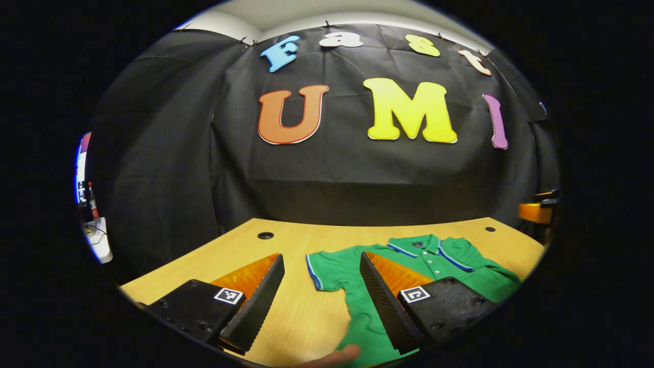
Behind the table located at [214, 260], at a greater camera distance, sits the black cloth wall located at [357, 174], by 245 millimetres.
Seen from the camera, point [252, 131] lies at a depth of 582 millimetres.
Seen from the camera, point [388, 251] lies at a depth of 362 millimetres.
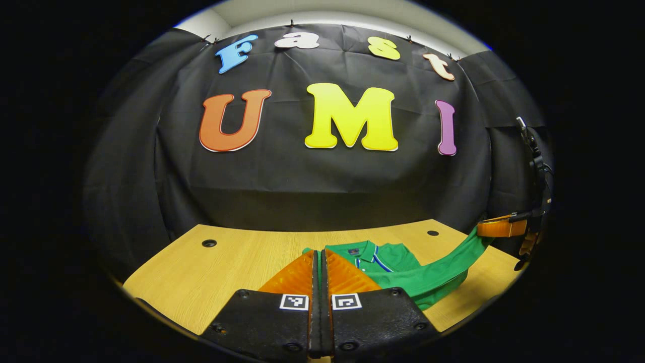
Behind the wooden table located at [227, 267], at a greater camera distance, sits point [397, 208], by 271 millimetres.
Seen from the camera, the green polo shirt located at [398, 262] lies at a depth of 342 millimetres.
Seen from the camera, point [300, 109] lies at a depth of 513 millimetres.
